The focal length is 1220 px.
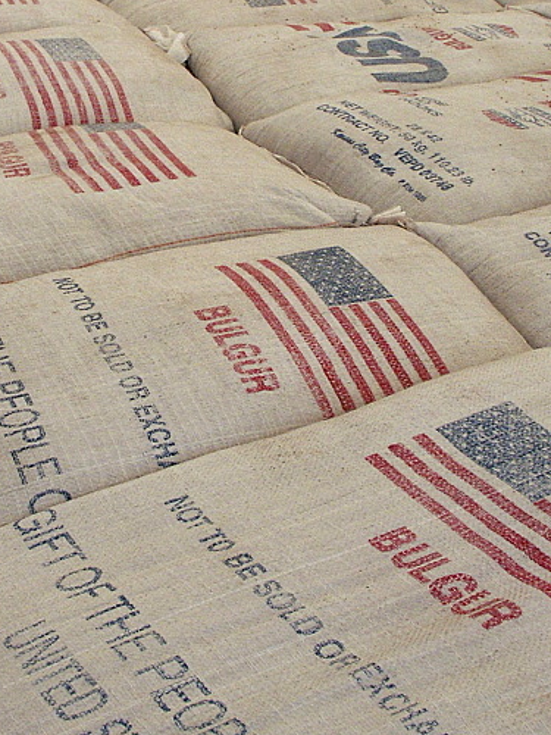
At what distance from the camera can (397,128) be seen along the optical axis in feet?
5.10

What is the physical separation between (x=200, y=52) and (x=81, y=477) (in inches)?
43.2

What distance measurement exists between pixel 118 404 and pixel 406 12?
4.49ft

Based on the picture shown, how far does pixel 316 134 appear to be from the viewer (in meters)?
1.57

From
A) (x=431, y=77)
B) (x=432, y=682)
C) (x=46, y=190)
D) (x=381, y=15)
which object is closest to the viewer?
(x=432, y=682)

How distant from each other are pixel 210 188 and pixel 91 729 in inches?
30.8

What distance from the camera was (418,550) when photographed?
854mm

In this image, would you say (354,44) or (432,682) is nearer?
(432,682)

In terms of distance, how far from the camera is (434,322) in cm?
117

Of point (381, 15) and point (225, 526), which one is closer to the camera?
point (225, 526)

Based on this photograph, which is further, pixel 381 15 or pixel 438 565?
pixel 381 15

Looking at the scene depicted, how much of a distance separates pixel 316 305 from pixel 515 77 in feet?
2.76

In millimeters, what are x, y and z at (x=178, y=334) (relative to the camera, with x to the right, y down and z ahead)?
(-86, -29, 1077)

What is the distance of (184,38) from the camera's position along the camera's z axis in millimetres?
1900

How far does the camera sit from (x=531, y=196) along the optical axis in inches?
58.2

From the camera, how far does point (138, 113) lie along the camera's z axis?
64.1 inches

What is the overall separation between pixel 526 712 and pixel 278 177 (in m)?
0.84

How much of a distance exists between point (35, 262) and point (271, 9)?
1.01 meters

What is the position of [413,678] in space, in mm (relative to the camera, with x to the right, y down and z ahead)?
(80, 181, 747)

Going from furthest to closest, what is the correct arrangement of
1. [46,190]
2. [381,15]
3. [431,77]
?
1. [381,15]
2. [431,77]
3. [46,190]

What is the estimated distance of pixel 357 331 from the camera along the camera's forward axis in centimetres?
113

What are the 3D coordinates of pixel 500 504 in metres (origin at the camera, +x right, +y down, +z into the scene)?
(0.16, 0.10, 0.90)

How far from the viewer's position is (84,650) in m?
0.76
